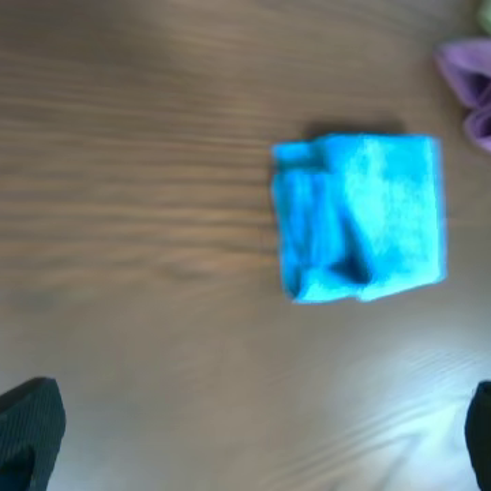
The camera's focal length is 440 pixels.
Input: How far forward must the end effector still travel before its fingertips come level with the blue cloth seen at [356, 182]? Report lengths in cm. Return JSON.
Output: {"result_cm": 24.1}
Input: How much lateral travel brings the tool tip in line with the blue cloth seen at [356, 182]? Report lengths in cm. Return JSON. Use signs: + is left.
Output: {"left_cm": -7.0}
